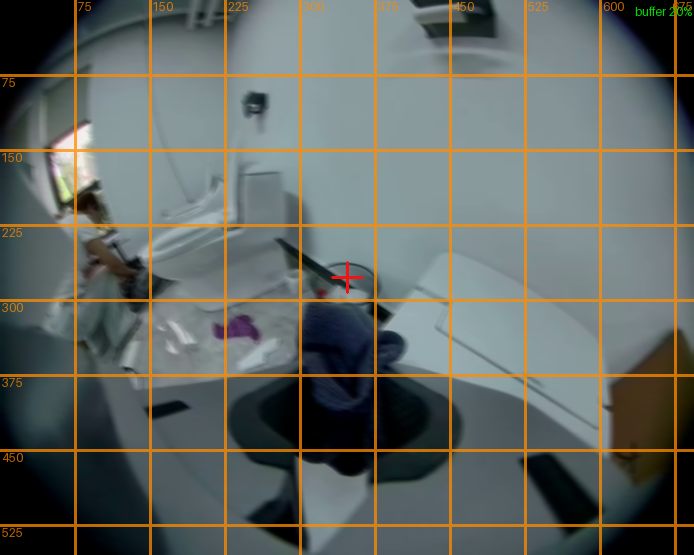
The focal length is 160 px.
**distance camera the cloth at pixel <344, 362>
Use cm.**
8.3

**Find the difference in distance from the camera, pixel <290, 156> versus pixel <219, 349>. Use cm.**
12.7

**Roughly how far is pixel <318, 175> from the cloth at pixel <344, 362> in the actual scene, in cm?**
74.9

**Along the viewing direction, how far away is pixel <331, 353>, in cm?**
8.5

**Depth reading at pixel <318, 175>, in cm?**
63.3

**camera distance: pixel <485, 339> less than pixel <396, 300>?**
yep

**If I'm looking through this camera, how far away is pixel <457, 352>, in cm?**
13.7

